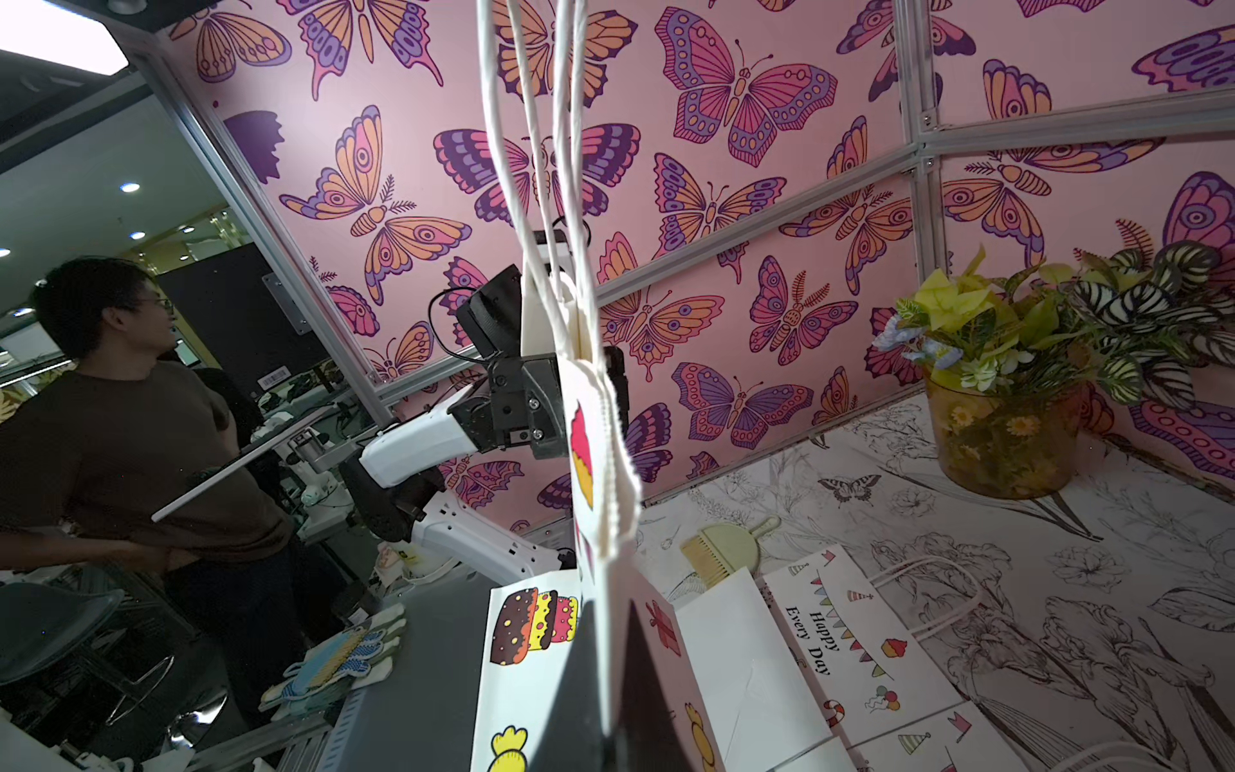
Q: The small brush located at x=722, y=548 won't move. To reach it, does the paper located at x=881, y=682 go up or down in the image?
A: Up.
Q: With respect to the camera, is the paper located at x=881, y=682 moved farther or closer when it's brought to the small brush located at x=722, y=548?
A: Farther.
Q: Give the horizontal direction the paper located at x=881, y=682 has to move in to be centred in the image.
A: Left.
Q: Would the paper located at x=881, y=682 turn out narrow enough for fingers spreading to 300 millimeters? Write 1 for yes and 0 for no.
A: 1
